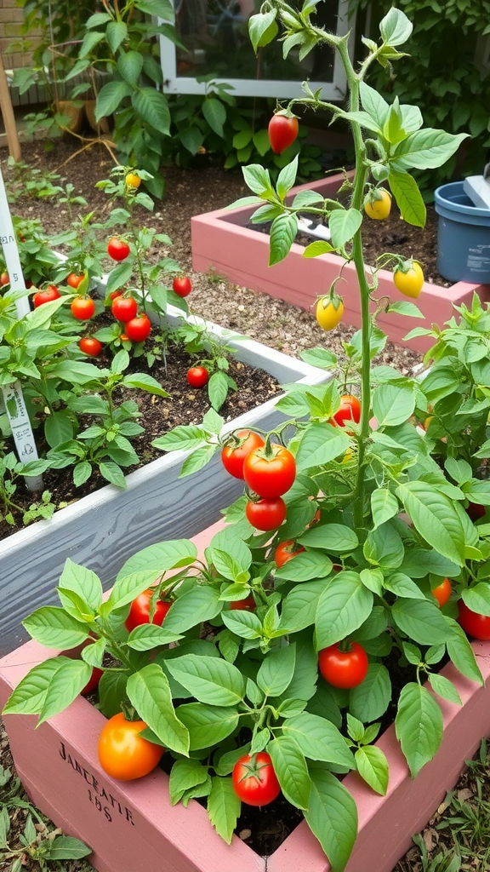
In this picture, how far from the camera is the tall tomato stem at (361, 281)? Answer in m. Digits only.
1.26
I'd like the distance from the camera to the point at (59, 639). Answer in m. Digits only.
1.33
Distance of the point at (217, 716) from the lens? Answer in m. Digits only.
1.29
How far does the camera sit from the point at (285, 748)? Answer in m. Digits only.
1.24
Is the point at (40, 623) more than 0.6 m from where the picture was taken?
Yes.
